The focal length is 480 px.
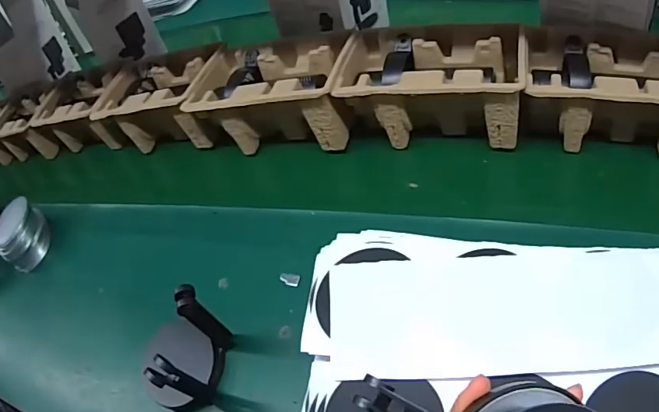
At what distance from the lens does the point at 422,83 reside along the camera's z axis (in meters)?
0.51

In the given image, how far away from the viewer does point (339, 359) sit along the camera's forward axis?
374 mm

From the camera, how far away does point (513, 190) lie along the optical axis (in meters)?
0.55

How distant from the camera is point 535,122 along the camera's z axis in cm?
53.3

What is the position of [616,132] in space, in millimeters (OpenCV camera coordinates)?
(352, -103, 518)

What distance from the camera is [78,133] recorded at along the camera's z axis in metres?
0.85

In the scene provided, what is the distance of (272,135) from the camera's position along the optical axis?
68.6cm

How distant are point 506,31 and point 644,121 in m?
0.20

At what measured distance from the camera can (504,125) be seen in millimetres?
525

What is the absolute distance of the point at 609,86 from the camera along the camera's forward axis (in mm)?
444

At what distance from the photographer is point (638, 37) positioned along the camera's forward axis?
1.631ft

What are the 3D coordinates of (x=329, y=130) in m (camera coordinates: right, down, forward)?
(-0.002, -0.095, 0.600)

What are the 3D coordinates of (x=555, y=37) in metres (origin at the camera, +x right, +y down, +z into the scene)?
(0.270, -0.221, 0.527)
